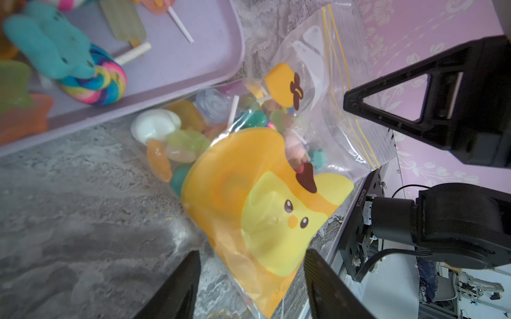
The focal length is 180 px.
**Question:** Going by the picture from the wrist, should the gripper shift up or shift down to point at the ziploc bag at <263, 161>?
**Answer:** up

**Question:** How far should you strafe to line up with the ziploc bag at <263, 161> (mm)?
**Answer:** 6 mm right

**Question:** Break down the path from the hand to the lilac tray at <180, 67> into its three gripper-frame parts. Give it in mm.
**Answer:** 47 mm left; 84 mm up; 63 mm forward

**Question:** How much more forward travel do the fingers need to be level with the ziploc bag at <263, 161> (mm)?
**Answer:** roughly 28 mm

